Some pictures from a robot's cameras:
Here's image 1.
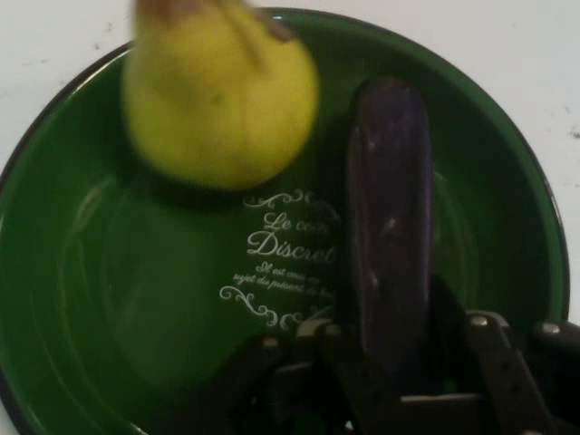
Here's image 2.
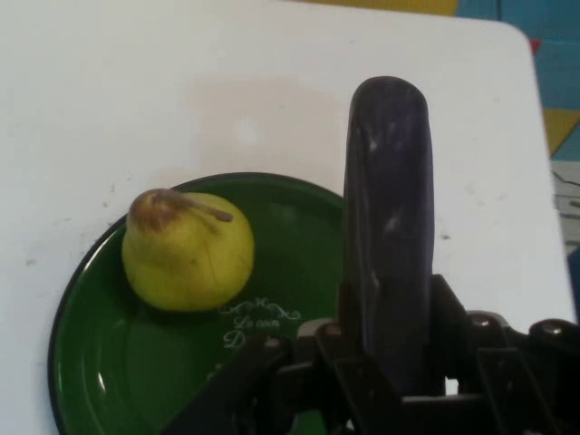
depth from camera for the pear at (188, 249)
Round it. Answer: about 12 in
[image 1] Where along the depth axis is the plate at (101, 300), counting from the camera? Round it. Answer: about 9 in
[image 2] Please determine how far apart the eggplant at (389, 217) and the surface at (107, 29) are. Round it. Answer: about 16 in
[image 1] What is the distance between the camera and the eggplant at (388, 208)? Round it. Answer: about 7 in
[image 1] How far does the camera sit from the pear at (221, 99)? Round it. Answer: about 8 in
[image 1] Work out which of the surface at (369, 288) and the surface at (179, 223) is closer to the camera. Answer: the surface at (369, 288)
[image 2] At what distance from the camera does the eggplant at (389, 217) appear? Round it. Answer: about 7 in
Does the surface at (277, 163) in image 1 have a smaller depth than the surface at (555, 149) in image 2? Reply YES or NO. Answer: YES
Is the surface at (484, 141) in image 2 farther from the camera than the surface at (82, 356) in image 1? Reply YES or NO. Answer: YES
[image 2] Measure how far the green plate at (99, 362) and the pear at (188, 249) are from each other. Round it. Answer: about 4 in
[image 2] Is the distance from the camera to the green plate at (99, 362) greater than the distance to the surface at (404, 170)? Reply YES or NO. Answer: YES
